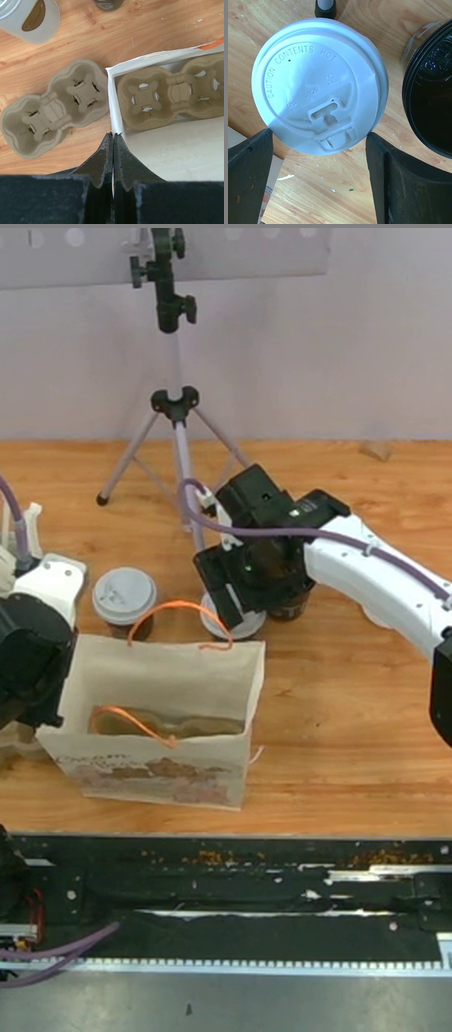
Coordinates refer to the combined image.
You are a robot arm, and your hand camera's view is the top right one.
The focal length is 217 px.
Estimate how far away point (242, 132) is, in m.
0.28
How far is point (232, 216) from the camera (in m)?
0.09
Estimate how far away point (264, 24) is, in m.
0.22
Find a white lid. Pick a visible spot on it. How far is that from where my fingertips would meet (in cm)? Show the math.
Where the fingertips would meet: at (319, 133), depth ~ 14.9 cm
White lid: at (320, 86), depth ~ 12.9 cm
Ahead = object depth - fingertip depth = 12.9 - 14.9 = -2.0 cm
Right of the fingertips ~ 0.2 cm
Down from the fingertips ~ -3.1 cm
Total distance = sqrt(ahead**2 + right**2 + down**2) = sqrt((-2.0)**2 + 0.2**2 + (-3.1)**2) = 3.7 cm
